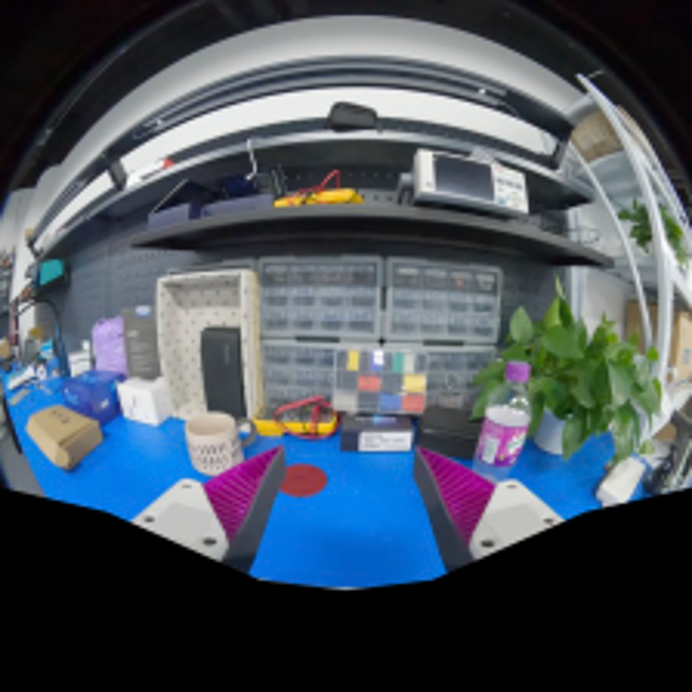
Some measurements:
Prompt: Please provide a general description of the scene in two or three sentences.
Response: The image shows a cluttered workbench beneath dark shelving, with a mug, boxes, a bottle, a leafy plant and small-parts organisers arranged along the back. Electronic equipment rests on the shelf above, and two gripper fingers extend into the foreground.

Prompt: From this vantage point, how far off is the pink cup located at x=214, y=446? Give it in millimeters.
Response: 369 mm

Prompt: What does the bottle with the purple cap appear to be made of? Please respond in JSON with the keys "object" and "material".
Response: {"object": "bottle with purple cap", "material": "plastic"}

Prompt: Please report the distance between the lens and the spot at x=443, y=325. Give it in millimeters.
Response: 574 mm

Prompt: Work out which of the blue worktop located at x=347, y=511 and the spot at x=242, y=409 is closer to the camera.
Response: the blue worktop located at x=347, y=511

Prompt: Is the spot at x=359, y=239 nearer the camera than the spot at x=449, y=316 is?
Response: no

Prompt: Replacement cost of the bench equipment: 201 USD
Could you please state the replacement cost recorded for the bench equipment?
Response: The recorded replacement cost of the bench equipment is 201 USD.

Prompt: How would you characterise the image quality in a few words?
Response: Slightly soft, with strong fisheye distortion.

